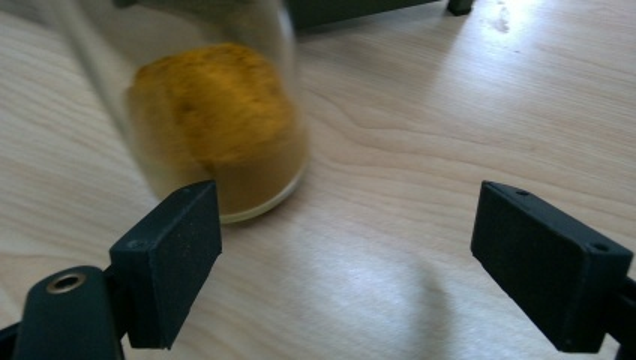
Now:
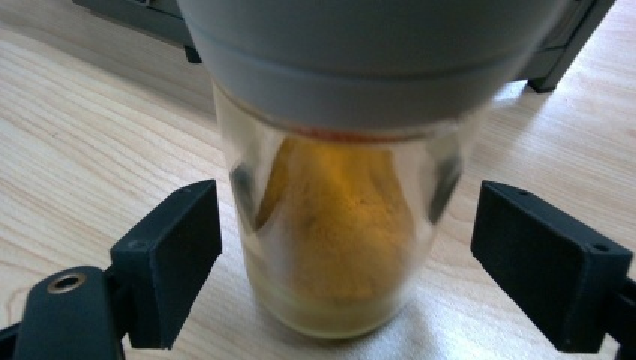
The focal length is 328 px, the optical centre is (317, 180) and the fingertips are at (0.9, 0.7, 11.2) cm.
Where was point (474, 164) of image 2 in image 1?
[387, 80]
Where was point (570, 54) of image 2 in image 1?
out of view
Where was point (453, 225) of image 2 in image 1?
[354, 130]
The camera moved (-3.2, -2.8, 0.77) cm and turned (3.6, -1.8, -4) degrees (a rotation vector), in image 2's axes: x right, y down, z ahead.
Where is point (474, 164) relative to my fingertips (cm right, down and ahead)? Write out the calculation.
Same point in image 1: (387, 80)
Lens distortion: small
Without the rotation = (387, 80) rotated by (-3.6, 1.8, 4) degrees = (403, 107)
Disparity in x = 403 - 474 = -71 px
Pixels from centre = 403 - 317 = 86 px
Depth = (focal length · move right - pixels from centre · move ahead) / disparity = (328 · (-3.2) - 86 · 0.77) / (-71) = (-1049.6 - 66.22) / (-71) = -1115.82 / (-71) = 15.7 cm
Right of the camera = (x - centre x) · depth / focal length = (474 - 317) · 15.7 / 328 = 7.5 cm
Down from the camera = (y - centre y) · depth / focal length = (164 - 180) · 15.7 / 328 = -0.8 cm
From the fingertips = (right, down, depth) - fingertips = (7.5, -0.8, 15.7) - (0.9, 0.7, 11.2) = (6.6, -1.5, 4.5) cm
Would the fingertips close on that exact spot? no
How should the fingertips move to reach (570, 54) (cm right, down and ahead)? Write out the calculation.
Same point in image 1: out of view, so can't triangulate
Estimated depth ≈ 16.4 cm
Right of the camera ≈ 12.8 cm
Down from the camera ≈ -6.4 cm
From the fingertips = (right, down, depth) - fingertips = (12.8, -6.4, 16.4) - (0.9, 0.7, 11.2) = (11.9, -7.1, 5.2) cm
Would the fingertips close on that exact spot? no
